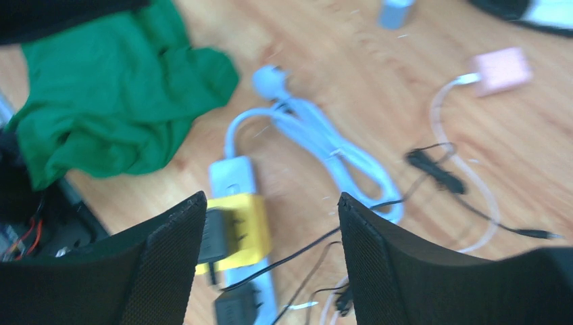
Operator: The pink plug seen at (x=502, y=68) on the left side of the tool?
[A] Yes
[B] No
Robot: [B] No
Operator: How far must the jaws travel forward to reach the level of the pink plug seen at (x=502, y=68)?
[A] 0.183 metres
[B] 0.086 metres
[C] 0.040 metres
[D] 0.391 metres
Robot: [A] 0.183 metres
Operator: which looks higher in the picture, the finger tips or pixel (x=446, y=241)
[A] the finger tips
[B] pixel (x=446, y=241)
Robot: [A] the finger tips
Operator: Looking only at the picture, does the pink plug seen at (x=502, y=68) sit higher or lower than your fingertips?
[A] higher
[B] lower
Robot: [A] higher
